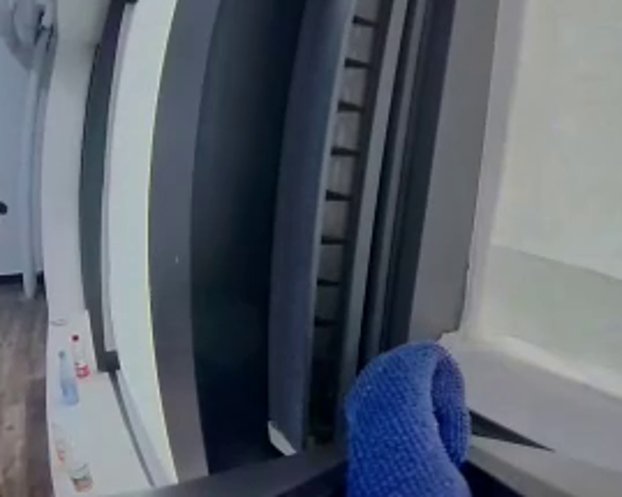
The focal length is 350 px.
From the camera's viewpoint, the farther of the surface at (153, 169) and the surface at (576, 315) is the surface at (153, 169).
Judging by eye, the surface at (433, 331) is 5 inches from the camera.
Between the surface at (415, 278) and the surface at (264, 368), the one more in the foreground is the surface at (415, 278).
Relative to the camera, the surface at (253, 438) sits at a depth of 6 inches.
The direct distance between the surface at (153, 169) and the surface at (243, 153) works out to 3 inches.
The range from the camera to the surface at (243, 153) is 5 inches.
